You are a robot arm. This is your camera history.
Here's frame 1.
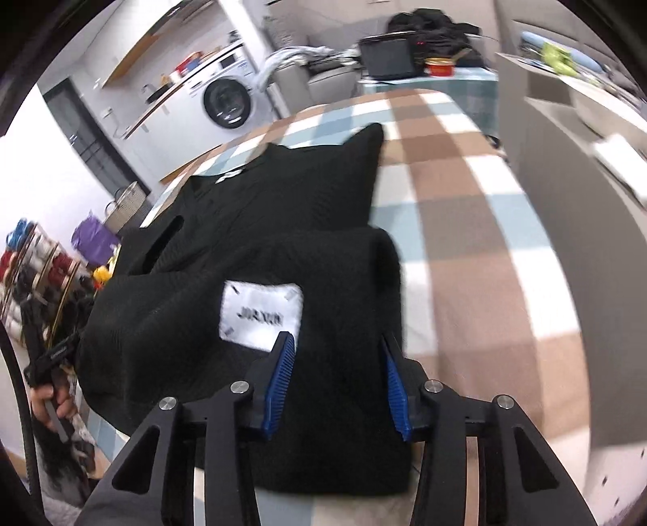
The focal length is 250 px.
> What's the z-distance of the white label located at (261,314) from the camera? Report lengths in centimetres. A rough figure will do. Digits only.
16
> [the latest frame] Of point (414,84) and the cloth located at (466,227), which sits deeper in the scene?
point (414,84)
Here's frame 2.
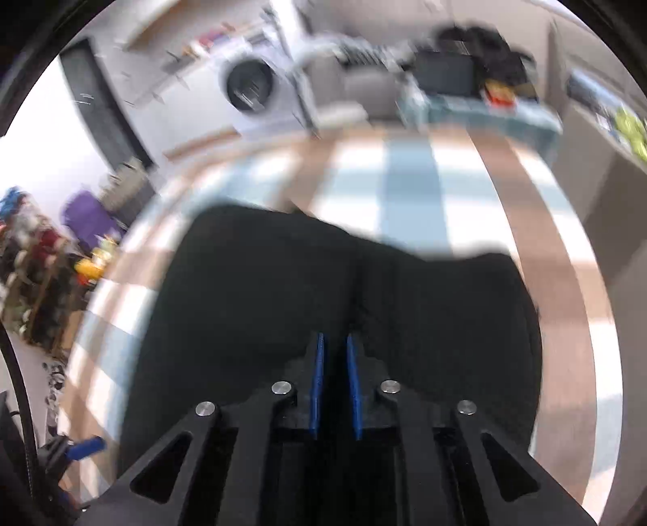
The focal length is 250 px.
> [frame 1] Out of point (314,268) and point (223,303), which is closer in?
point (314,268)
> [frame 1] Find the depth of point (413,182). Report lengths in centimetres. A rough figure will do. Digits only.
22
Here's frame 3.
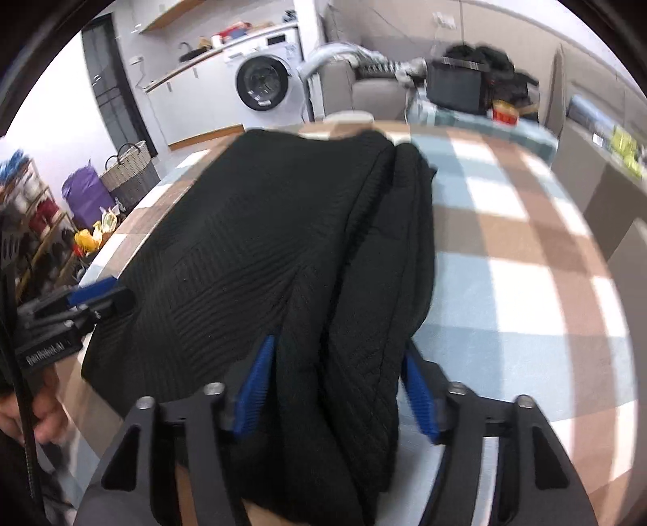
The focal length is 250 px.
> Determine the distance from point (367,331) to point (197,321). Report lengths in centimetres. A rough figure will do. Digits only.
10
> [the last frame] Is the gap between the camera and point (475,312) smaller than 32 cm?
yes
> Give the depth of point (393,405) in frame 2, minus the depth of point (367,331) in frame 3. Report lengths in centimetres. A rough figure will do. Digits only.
-5
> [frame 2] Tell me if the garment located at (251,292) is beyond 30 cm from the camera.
no
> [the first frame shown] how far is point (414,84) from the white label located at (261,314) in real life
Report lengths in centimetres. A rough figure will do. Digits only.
108
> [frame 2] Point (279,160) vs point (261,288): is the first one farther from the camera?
yes
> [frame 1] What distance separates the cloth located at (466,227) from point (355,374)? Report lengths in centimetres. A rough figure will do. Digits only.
14
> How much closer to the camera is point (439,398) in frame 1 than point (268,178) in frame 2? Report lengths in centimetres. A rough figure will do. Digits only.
27
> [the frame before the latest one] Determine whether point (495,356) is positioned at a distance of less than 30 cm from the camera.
yes
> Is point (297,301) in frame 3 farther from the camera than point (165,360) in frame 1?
no
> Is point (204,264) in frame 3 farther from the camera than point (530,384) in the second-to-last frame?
yes
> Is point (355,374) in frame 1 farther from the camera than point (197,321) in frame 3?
no
